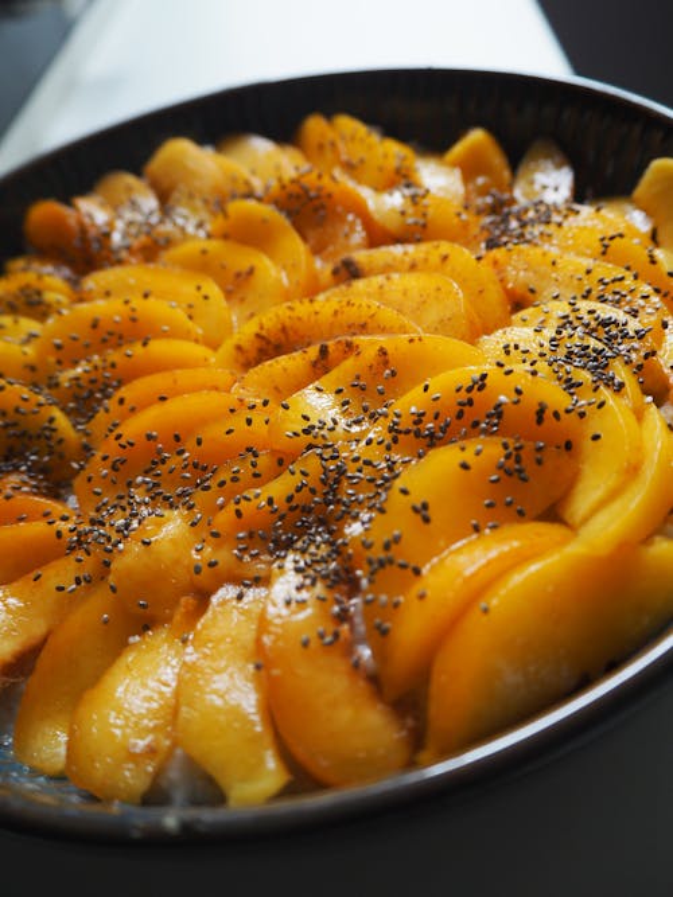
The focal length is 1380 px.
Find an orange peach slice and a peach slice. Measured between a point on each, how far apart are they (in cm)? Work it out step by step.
Orange peach slice: at (325, 691), depth: about 30.4 cm
Peach slice: at (229, 701), depth: about 31.2 cm
Difference in the image plane: about 2.2 cm
Depth difference = 31.2 - 30.4 = 0.8 cm
Total distance = sqrt(difference in the image plane^2 + depth difference^2) = sqrt(2.2^2 + 0.8^2) = 2.3 cm
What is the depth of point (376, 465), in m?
0.342
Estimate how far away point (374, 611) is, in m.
0.314
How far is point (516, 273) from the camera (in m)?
0.408
